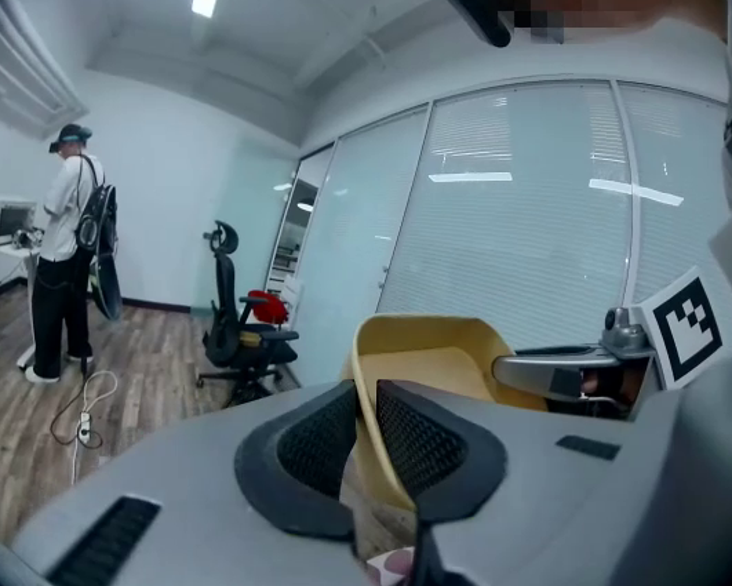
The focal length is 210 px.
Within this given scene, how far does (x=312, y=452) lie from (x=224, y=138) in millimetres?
3031

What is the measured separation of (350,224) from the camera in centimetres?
147.9

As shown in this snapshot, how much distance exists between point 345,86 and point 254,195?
5.931 feet

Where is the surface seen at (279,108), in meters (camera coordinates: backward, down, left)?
(-2.065, -2.461, 1.173)

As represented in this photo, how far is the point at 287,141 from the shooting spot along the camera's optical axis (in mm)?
2305

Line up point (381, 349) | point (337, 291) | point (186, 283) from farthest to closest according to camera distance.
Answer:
point (186, 283)
point (337, 291)
point (381, 349)

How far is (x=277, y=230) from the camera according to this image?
2612 millimetres

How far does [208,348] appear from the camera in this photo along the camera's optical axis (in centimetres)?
108.7

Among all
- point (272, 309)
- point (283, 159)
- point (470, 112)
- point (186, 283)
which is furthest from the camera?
point (283, 159)

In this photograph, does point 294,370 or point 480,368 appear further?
point 294,370

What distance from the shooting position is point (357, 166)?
1517mm

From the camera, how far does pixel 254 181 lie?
7.241ft

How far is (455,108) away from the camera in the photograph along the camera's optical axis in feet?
3.069

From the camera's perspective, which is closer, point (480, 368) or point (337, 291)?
point (480, 368)

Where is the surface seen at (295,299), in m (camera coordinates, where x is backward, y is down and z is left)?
(-1.900, 0.069, 0.659)

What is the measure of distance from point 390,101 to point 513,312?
5.922 ft

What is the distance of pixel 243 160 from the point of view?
203.5 centimetres

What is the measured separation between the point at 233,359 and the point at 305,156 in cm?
251.6

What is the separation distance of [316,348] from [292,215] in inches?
75.57

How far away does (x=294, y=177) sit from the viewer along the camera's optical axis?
252.7 cm

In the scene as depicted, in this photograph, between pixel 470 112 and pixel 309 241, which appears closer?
pixel 470 112

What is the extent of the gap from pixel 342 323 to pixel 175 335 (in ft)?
5.859

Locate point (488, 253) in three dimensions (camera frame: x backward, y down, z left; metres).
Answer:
(-0.816, -0.167, -0.532)
